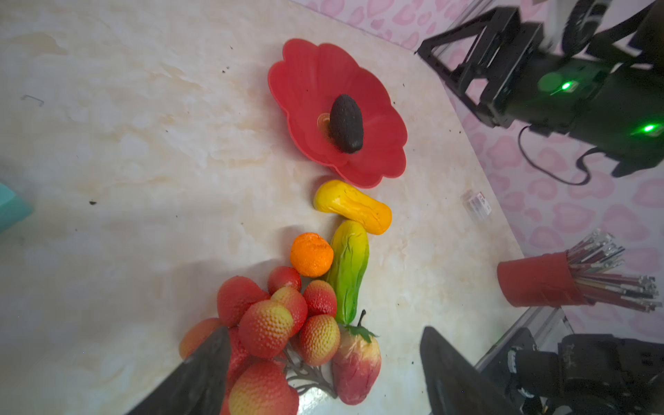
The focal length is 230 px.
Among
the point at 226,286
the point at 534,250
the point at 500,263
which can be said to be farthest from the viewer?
the point at 534,250

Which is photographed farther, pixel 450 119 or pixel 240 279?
pixel 450 119

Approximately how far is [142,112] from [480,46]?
34.8 cm

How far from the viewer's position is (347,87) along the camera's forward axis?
434 mm

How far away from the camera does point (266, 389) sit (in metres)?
0.153

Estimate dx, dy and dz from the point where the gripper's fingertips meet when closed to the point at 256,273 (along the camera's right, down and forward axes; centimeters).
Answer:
(-7.6, 1.9, 16.6)

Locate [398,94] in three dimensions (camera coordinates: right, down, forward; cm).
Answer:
(18.2, -25.7, 56.8)

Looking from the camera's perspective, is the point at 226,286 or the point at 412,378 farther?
the point at 412,378

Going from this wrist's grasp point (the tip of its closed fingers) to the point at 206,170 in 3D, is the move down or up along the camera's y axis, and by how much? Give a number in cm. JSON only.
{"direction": "up", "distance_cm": 9.0}

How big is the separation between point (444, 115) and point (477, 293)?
0.450 metres

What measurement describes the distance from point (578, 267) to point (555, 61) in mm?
370

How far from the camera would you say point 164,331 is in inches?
8.08

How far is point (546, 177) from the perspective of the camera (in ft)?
1.974

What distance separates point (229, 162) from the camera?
29.1cm

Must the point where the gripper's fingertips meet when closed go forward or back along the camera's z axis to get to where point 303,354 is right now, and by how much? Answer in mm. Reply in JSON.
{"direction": "forward", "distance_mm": 104}

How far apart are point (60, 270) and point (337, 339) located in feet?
0.756

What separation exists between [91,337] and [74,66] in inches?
9.94

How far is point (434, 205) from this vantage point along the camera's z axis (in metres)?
0.477

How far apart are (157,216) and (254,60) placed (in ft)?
0.891

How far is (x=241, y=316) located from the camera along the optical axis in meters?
0.184

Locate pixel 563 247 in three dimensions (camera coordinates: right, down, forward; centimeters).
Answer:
(60.9, 9.8, 59.0)

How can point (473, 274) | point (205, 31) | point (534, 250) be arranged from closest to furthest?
point (205, 31), point (473, 274), point (534, 250)

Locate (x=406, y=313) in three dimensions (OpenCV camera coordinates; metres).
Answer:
(0.123, 0.149, 0.346)

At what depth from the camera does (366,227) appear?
32.8 cm

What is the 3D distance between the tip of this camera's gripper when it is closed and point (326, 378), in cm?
20.8

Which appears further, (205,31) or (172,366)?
(205,31)

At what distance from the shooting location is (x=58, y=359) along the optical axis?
171mm
